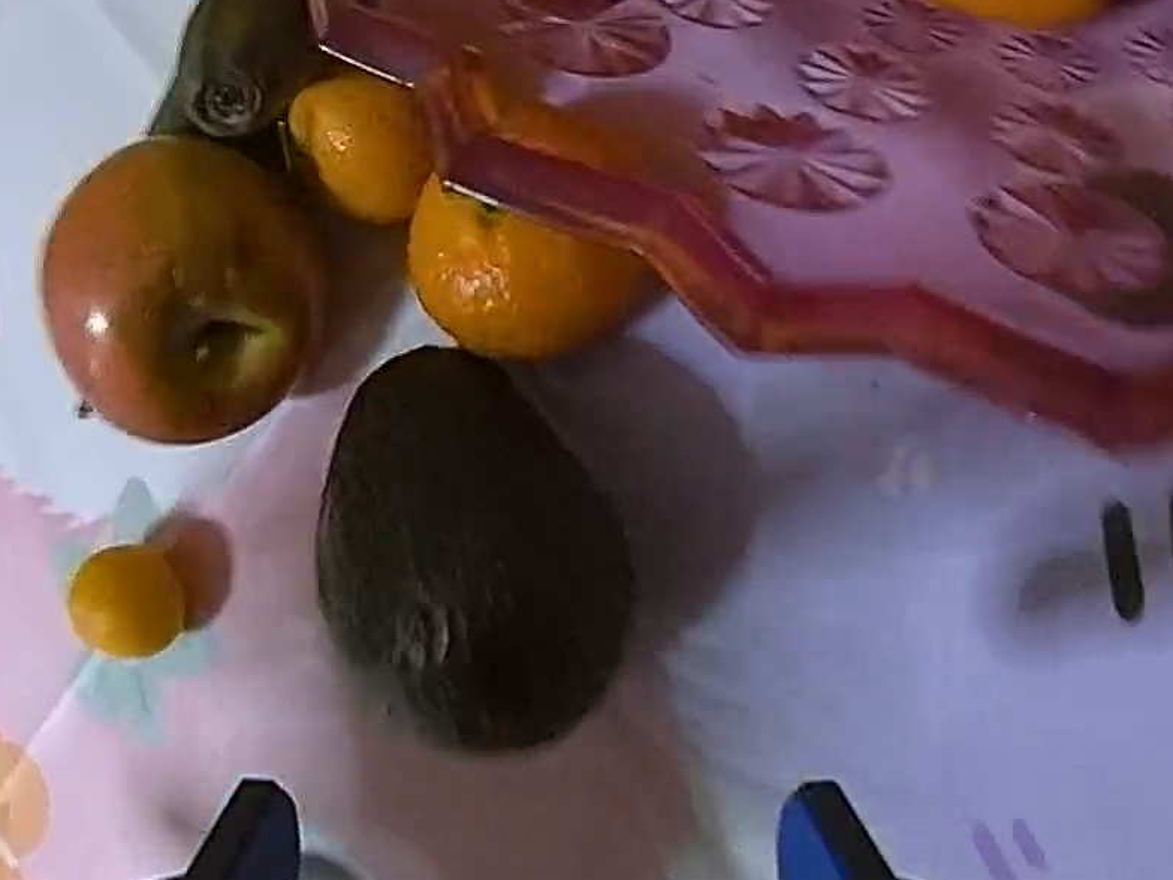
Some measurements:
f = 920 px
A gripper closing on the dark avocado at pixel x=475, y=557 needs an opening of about 7.0 centimeters.
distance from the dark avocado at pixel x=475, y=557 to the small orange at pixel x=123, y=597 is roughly 12.2 centimeters
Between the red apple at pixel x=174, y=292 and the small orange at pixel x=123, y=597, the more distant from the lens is the small orange.
